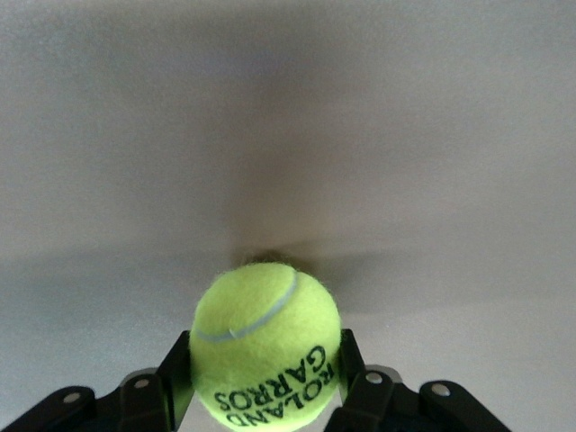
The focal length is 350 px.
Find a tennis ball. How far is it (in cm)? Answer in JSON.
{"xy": [265, 335], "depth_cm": 11.3}
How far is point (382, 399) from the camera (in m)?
0.101
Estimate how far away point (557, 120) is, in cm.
12.4
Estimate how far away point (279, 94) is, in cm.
12.2
